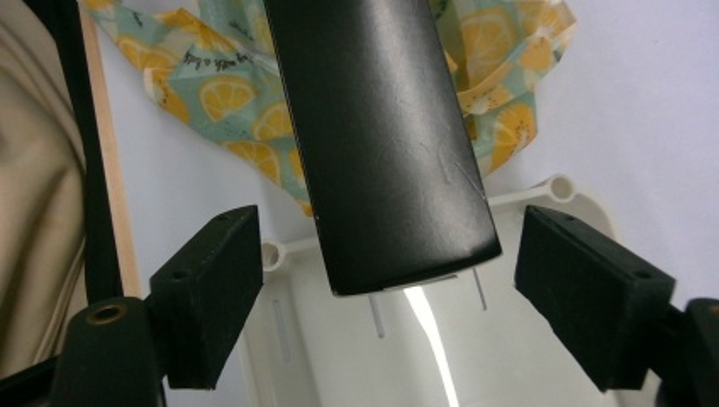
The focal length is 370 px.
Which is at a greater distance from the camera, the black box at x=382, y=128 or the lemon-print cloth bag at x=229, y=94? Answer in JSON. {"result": "lemon-print cloth bag"}
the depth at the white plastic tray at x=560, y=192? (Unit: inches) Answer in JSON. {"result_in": 7.9}
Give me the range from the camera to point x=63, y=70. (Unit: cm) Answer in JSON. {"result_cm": 30.5}
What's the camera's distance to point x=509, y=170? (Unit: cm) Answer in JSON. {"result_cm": 23.9}
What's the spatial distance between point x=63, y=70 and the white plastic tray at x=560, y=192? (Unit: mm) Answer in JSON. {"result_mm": 386}
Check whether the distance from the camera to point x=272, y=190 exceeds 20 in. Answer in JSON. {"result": false}
